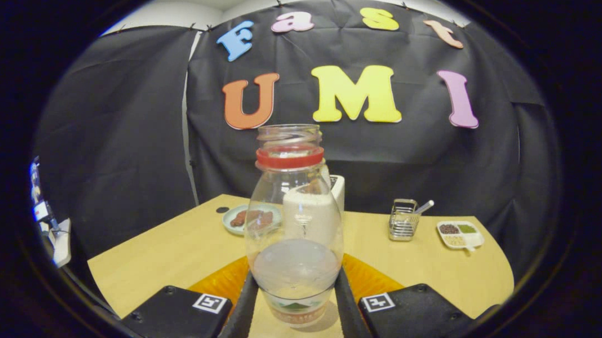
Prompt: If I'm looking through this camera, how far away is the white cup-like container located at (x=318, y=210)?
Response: 9.0 cm

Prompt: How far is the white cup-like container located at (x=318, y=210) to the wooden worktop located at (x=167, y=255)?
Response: 54.4 cm

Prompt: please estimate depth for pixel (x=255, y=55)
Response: 81.3 cm

